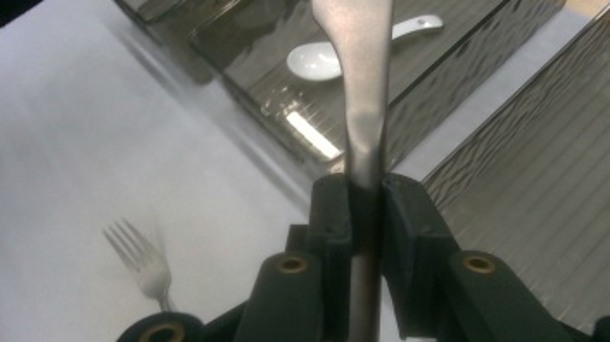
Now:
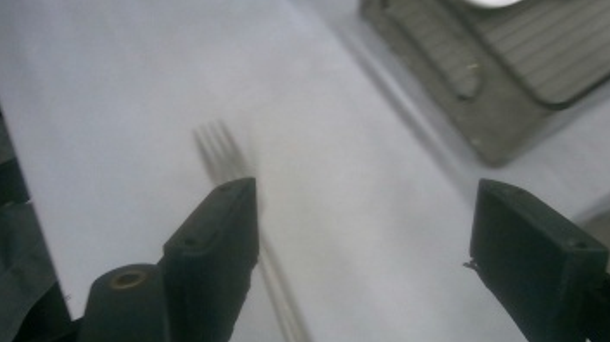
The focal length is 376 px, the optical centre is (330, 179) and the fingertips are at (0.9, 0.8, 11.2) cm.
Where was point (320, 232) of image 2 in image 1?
[216, 292]
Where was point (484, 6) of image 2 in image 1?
[319, 80]
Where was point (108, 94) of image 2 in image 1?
[47, 212]
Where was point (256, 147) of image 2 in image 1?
[162, 232]
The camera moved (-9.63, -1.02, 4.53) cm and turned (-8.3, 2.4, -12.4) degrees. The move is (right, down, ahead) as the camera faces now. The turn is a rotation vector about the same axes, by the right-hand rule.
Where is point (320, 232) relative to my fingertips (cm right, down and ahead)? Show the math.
In image 1: (216, 292)
Lens distortion: small
With the camera's turn undone = (216, 292) rotated by (8.3, -2.4, 12.4) degrees = (186, 208)
Disparity in x = 186 - 320 = -134 px
Pixels from centre = 186 - 330 = -144 px
Depth = (focal length × move right - pixels from centre × move ahead) / disparity = (376 × (-9.63) - (-144) × 4.53) / (-134) = (-3620.88 - (-652.32)) / (-134) = -2968.56 / (-134) = 22.2 cm
Right of the camera = (x - centre x) × depth / focal length = (320 - 330) × 22.2 / 376 = -0.6 cm
Down from the camera = (y - centre y) × depth / focal length = (232 - 179) × 22.2 / 376 = 3.1 cm
Offset = (right, down, depth) - fingertips = (-0.6, 3.1, 22.2) - (0.9, 0.8, 11.2) = (-1.5, 2.3, 11.0) cm
Between the fingers? no
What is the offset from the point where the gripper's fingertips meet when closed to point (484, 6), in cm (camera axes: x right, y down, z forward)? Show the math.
In image 1: (319, 80)
Lens distortion: small
With the camera's turn undone = (319, 80) rotated by (8.3, -2.4, 12.4) degrees = (331, 17)
Disparity in x = 331 - 484 = -153 px
Pixels from centre = 331 - 330 = 1 px
Depth = (focal length × move right - pixels from centre × move ahead) / disparity = (376 × (-9.63) - 1 × 4.53) / (-153) = (-3620.88 - 4.53) / (-153) = -3625.41 / (-153) = 23.7 cm
Right of the camera = (x - centre x) × depth / focal length = (484 - 330) × 23.7 / 376 = 9.7 cm
Down from the camera = (y - centre y) × depth / focal length = (6 - 179) × 23.7 / 376 = -10.9 cm
Offset = (right, down, depth) - fingertips = (9.7, -10.9, 23.7) - (0.9, 0.8, 11.2) = (8.8, -11.7, 12.5) cm
Between the fingers? no
